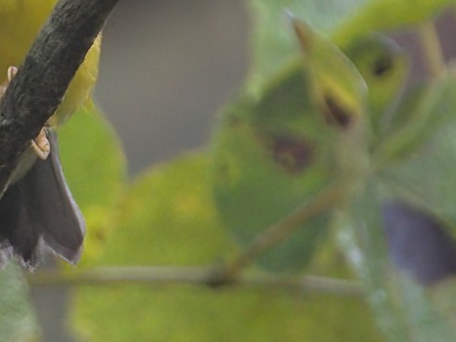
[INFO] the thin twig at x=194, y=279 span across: 0.005 m.
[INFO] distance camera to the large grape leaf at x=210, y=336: 0.548 m.
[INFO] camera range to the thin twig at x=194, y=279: 0.530 m.
